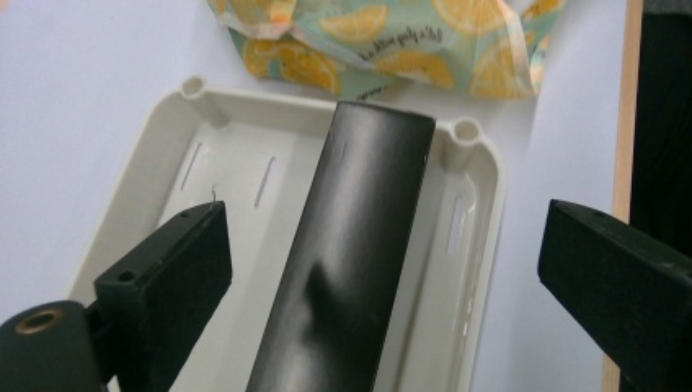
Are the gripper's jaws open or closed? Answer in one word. Open
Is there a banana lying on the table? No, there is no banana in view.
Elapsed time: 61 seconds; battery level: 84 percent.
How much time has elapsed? 61 seconds
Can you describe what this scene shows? A long, dark object with a slightly shiny surface lies in a pale plastic tray on a white table. Behind the tray is a light green item printed with orange or lemon slices. Two black gripper jaws reach in from the left and right sides.
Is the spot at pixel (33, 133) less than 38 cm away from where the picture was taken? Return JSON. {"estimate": true}
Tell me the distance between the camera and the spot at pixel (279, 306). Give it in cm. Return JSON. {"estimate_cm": 14.3}
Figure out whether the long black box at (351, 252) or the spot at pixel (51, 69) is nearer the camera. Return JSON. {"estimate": "long black box at (351, 252)"}
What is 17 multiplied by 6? It is 102.
